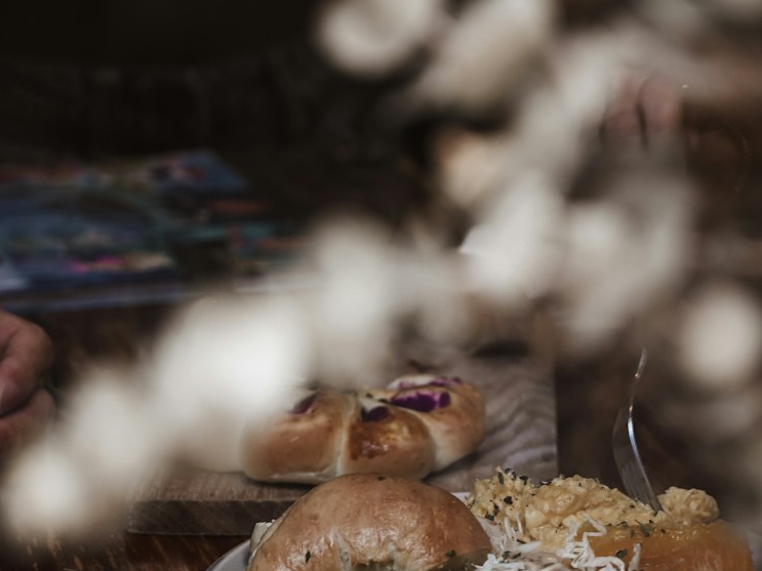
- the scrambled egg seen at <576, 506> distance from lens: 116.7 cm
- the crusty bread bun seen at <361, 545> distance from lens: 108.3 cm
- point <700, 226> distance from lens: 74.2 cm
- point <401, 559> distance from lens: 108.5 cm
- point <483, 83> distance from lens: 70.1 cm
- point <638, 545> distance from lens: 110.3 cm
